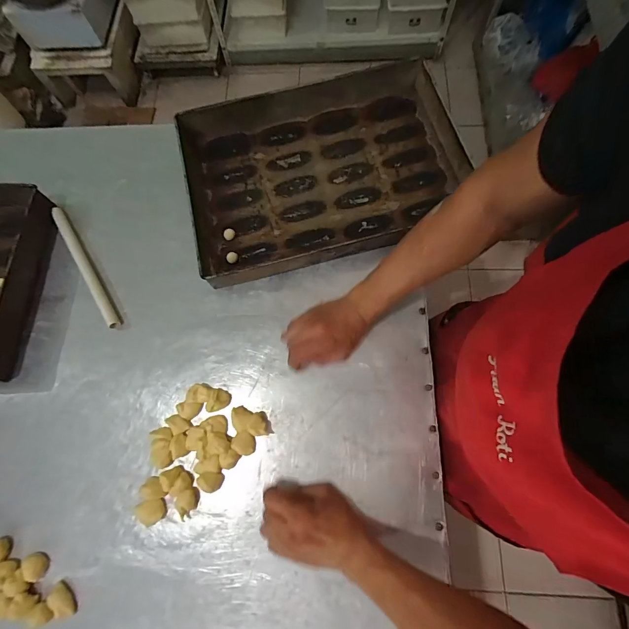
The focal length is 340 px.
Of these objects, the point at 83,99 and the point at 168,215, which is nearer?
the point at 168,215

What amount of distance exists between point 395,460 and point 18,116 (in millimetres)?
2292

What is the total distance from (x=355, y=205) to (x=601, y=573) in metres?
0.579

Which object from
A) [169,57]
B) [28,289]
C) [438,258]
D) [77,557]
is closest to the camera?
[438,258]

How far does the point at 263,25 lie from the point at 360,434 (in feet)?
6.594

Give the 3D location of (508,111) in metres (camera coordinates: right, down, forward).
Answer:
(0.908, -0.949, 1.586)

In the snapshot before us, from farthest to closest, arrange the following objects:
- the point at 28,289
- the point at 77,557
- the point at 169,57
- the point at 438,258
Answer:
the point at 169,57 → the point at 28,289 → the point at 77,557 → the point at 438,258

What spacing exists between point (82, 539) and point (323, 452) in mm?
378

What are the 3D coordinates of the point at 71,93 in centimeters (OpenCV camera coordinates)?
(-128.1, -116.4, 179.2)

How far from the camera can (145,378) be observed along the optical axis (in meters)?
0.564

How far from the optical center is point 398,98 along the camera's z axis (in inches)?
27.46

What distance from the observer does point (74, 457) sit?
0.534 meters

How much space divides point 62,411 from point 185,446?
8.57 inches

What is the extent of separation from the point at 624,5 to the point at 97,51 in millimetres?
2013

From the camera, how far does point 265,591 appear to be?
474mm

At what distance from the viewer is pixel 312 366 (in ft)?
1.811

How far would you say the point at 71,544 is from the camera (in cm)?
50.1

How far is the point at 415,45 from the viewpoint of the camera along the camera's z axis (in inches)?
69.48

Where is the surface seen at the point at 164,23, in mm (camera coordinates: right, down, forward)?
(-725, -1403, 1640)

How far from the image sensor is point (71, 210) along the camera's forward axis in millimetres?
682

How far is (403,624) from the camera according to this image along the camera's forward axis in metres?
0.360

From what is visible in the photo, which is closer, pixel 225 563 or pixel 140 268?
pixel 225 563

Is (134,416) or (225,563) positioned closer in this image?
(225,563)
